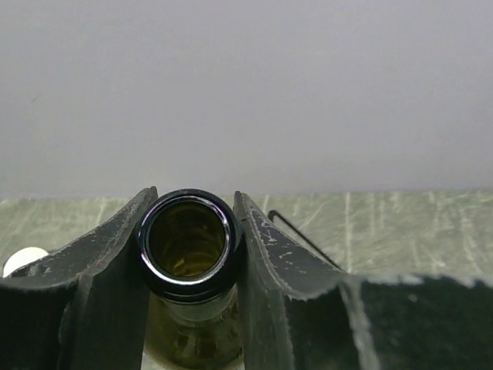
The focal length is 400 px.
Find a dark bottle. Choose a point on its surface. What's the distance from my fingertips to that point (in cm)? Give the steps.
Where the fingertips would meet: at (197, 199), depth ≈ 14.9 cm
Dark bottle: at (189, 230), depth ≈ 13.2 cm
Ahead = object depth - fingertip depth = 13.2 - 14.9 = -1.7 cm
Right of the fingertips ≈ -0.2 cm
Down from the fingertips ≈ 0.8 cm
Distance = sqrt(ahead^2 + right^2 + down^2) = sqrt((-1.7)^2 + (-0.2)^2 + 0.8^2) = 1.9 cm
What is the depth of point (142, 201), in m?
0.127
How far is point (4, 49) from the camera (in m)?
0.452
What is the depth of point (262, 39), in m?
0.462
